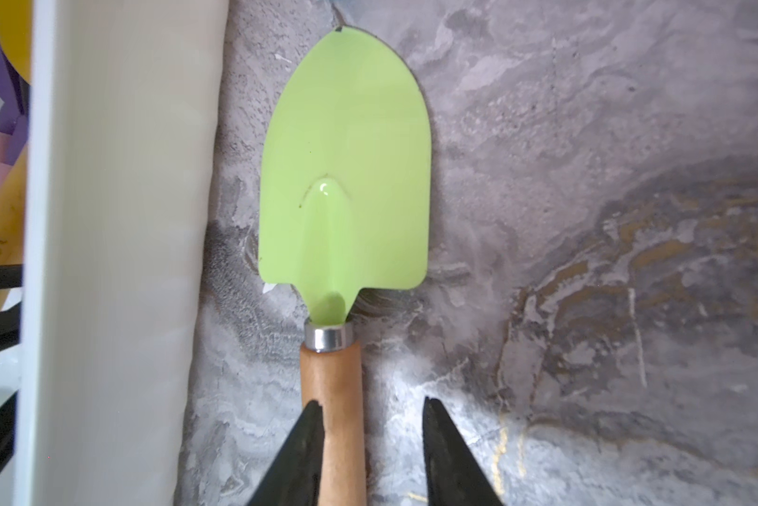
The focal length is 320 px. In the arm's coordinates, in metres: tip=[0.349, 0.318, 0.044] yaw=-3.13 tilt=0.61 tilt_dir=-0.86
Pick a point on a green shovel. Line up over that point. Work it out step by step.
Green shovel: pixel (349, 144)
Spot straight below the gripper: (408, 379)
Error right in the picture: about -0.019 m
Error up in the picture: about 0.082 m
Picture right, in the arm's axes = (cos(yaw), sin(yaw)) = (cos(-3.13), sin(-3.13)) = (-1.000, -0.012)
Picture up, in the arm's axes = (-sin(yaw), cos(yaw)) = (0.012, -1.000)
Move = error right * picture right + error up * picture up = -0.019 * (-1.000, -0.012) + 0.082 * (0.012, -1.000) = (0.020, -0.082) m
Target = tip + move = (0.349, 0.318) + (0.020, -0.082) = (0.369, 0.236) m
Distance to move = sqrt(0.020^2 + (-0.082)^2) = 0.084 m
Lined up before moving (within 0.02 m)? 0.084 >= 0.02, so no
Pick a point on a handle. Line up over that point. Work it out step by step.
Handle: pixel (330, 370)
Spot straight below the gripper: (408, 379)
Error right in the picture: about -0.020 m
Error up in the picture: about 0.008 m
Picture right, in the arm's axes = (cos(yaw), sin(yaw)) = (cos(-3.13), sin(-3.13)) = (-1.000, -0.012)
Picture up, in the arm's axes = (-sin(yaw), cos(yaw)) = (0.012, -1.000)
Move = error right * picture right + error up * picture up = -0.020 * (-1.000, -0.012) + 0.008 * (0.012, -1.000) = (0.020, -0.008) m
Target = tip + move = (0.349, 0.318) + (0.020, -0.008) = (0.369, 0.310) m
Distance to move = sqrt(0.020^2 + (-0.008)^2) = 0.022 m
Lined up before moving (within 0.02 m)? 0.022 >= 0.02, so no
